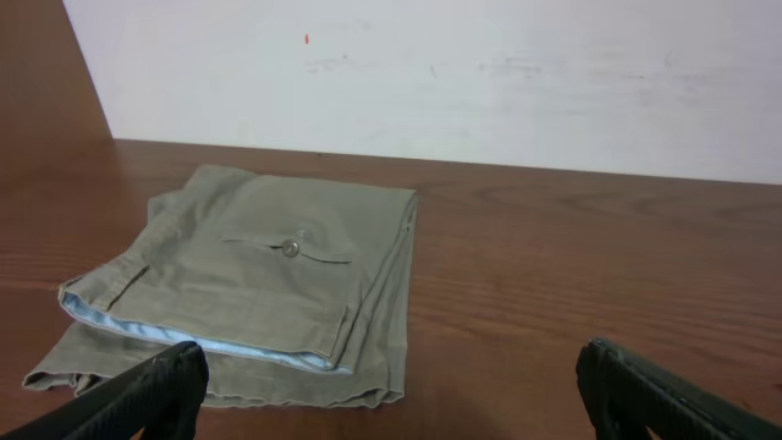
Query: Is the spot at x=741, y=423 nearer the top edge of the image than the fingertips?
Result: No
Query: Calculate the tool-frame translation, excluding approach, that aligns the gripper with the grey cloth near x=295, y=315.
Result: Left by 75 mm, down by 123 mm
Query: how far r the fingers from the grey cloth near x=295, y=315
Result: 219 mm
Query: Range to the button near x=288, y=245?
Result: 370 mm
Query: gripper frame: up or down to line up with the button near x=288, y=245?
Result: Down
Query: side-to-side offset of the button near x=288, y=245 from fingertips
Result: Left by 99 mm
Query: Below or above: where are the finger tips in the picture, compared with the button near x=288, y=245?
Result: Below
